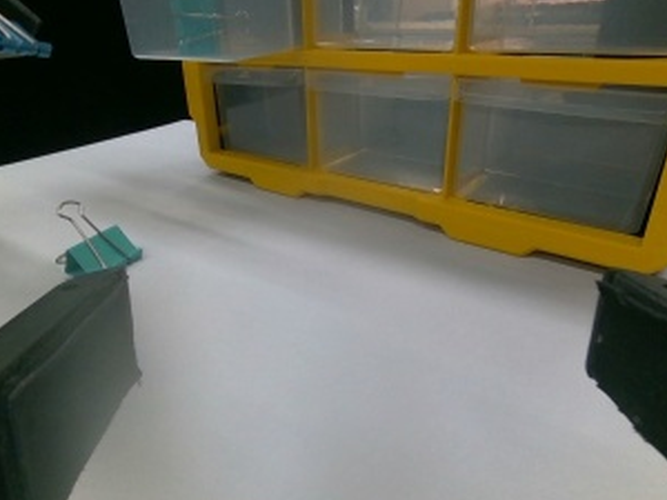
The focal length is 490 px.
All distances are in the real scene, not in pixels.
The distance of pixel <407, 385> from pixel <76, 76> is about 96.5 centimetres.
Relative to the camera, pixel <347, 412> sits at a depth of 19.9 centimetres.
The real-world distance between pixel <381, 96> and pixel <87, 394> is approximately 30.1 centimetres.
Looking through the camera, pixel <76, 76> is about 91.5 centimetres away.
Measured point to point, pixel <410, 74> and pixel <347, 412> are 22.4 centimetres apart.
The photo places pixel <381, 96> at a depth of 33.6 centimetres.
The range from the camera to pixel <410, 74> is 32.1 centimetres.
